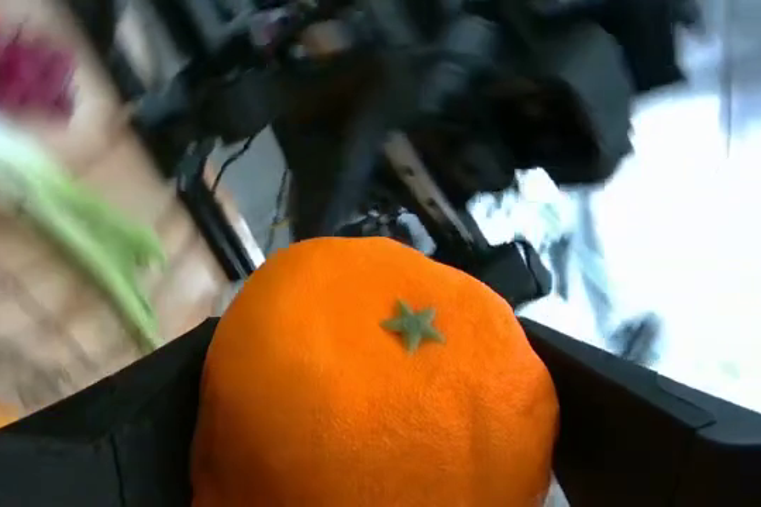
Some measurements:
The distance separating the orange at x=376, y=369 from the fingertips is 3.7 centimetres.
